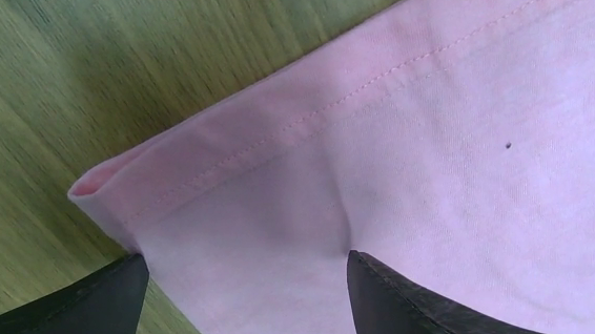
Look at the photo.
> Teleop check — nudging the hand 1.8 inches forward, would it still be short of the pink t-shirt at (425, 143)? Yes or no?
no
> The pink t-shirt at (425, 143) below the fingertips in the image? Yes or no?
no
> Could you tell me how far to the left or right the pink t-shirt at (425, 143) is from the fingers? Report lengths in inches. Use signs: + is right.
2.3
